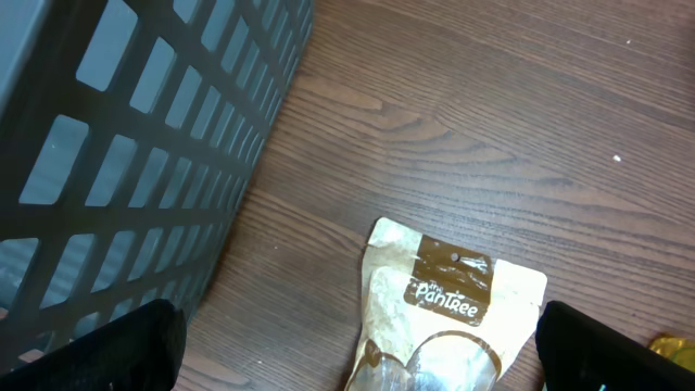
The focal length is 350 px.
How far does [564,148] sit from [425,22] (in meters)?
0.176

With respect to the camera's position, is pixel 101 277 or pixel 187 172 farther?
pixel 187 172

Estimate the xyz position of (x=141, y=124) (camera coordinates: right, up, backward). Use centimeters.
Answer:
(-8.3, 2.9, -14.0)

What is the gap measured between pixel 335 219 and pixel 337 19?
0.195 metres

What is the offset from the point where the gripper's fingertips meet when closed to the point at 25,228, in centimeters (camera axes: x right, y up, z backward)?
(-9.7, 2.4, -1.1)

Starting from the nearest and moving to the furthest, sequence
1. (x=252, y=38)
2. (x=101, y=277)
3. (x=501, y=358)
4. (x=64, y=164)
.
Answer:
(x=64, y=164), (x=101, y=277), (x=252, y=38), (x=501, y=358)

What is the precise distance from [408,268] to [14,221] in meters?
0.258

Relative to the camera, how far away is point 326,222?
12.88 inches

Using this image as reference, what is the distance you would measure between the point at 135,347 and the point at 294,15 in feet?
0.804

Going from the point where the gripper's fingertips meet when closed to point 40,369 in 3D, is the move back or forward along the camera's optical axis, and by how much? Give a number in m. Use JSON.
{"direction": "back", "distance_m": 0.036}

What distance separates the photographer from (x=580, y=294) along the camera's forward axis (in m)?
0.311

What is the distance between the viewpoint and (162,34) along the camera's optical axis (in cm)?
12.9

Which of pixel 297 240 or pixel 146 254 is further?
pixel 297 240

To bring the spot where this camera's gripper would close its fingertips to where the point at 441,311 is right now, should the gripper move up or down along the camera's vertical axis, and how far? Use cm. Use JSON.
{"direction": "down", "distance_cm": 6.4}

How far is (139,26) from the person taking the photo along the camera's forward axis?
117 mm

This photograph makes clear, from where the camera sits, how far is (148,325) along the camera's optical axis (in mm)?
81

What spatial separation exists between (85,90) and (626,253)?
396mm

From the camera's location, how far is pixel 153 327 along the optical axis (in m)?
0.083

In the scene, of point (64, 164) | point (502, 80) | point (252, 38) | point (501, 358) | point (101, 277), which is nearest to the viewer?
point (64, 164)

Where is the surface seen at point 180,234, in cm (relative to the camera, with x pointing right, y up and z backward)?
(-10.3, -2.3, -21.5)

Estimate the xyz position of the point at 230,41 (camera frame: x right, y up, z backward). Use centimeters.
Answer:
(-6.1, 8.0, -18.2)

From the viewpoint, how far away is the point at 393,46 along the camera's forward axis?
0.336 meters

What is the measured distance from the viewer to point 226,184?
26.2cm

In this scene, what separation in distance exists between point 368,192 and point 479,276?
0.402ft

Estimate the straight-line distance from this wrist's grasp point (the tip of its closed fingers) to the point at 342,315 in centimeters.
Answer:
23.7

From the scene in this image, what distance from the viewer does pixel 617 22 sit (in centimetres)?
32.7

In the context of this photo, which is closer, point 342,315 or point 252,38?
point 252,38
